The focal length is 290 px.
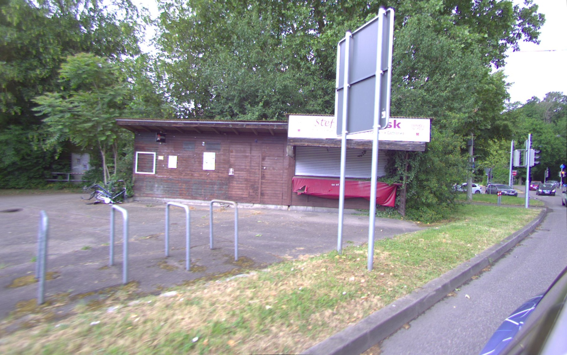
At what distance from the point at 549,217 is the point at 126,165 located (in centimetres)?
1745

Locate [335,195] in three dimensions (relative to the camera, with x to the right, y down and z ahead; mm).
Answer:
(1777, 650, 9397)

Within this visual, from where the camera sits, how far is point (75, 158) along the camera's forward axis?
18369 mm

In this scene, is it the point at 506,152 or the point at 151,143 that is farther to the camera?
the point at 506,152

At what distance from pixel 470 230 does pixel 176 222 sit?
7371 millimetres

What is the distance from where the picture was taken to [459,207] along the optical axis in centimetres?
1410

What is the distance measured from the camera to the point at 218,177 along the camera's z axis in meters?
10.4

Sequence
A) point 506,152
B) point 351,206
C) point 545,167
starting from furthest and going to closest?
point 545,167 > point 506,152 > point 351,206

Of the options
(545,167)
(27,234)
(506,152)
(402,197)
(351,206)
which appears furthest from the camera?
(545,167)

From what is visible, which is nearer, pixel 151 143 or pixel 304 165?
pixel 304 165

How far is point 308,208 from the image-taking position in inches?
390

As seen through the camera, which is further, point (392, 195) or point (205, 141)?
point (205, 141)

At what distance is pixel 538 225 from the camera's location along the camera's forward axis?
9.78 metres

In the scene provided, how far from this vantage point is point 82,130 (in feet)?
32.3

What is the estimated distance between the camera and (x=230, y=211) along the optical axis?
9.24 meters

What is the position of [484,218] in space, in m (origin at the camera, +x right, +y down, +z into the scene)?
(6.87, 1.43, 9.84)

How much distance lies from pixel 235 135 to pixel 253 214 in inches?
119

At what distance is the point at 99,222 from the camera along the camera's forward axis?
24.6 feet

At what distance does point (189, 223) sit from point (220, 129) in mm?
3880

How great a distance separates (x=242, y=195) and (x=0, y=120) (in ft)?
48.7

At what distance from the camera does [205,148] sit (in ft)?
34.2

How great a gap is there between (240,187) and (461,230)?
665 centimetres

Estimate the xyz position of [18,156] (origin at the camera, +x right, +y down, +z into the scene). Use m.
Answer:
(-13.81, -0.92, 15.49)
